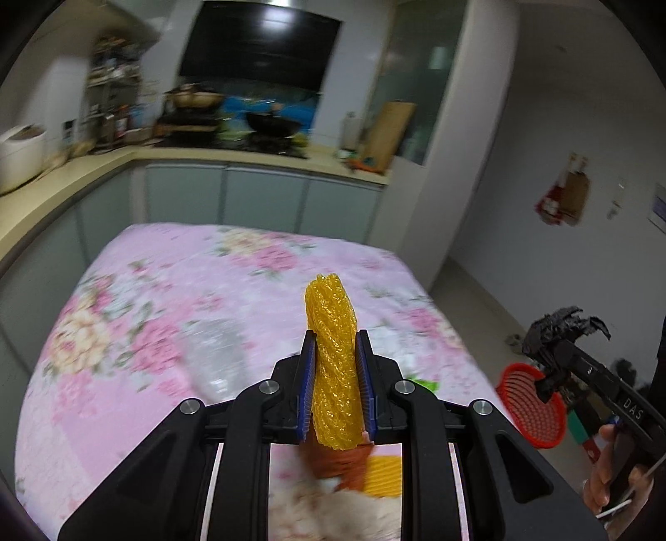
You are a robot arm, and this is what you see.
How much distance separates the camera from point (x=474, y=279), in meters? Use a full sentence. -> Point (x=474, y=279) appears at a camera distance of 2.239m.
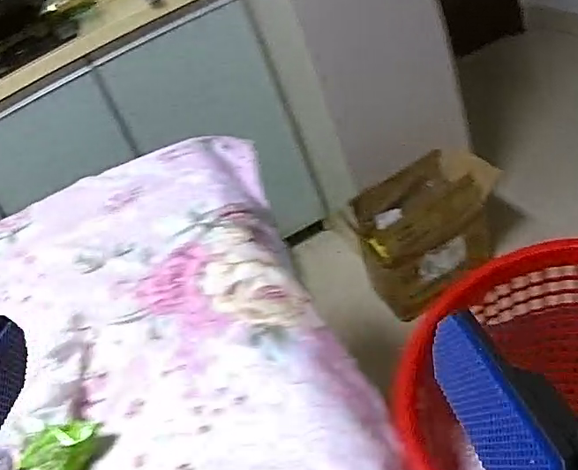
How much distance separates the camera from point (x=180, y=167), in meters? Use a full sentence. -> Point (x=180, y=167) appears at a camera distance of 0.593m.
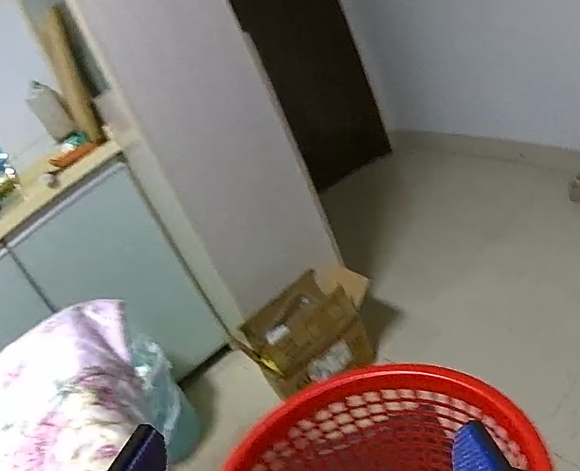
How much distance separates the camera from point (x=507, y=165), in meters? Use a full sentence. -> Point (x=507, y=165) appears at a camera distance of 1.860m.
